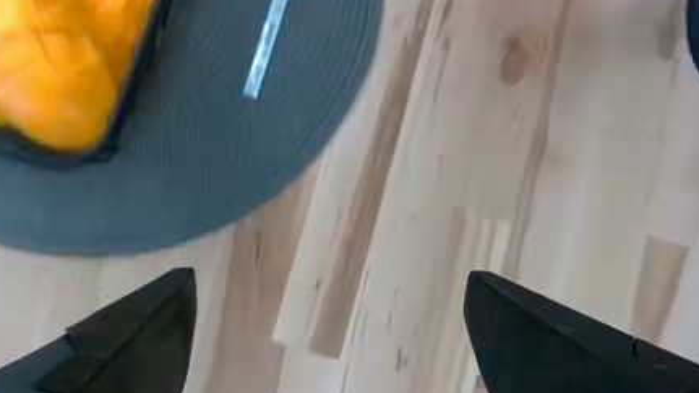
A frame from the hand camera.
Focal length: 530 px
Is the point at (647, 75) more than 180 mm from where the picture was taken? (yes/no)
Yes.
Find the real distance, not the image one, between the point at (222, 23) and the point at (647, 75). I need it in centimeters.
Approx. 29.7 cm.
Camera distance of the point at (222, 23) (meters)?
Approx. 0.334 m.
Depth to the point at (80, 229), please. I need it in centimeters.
Approx. 30.1 cm.
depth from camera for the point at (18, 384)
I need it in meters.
Approx. 0.057 m.
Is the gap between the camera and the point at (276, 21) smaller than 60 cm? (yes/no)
Yes.
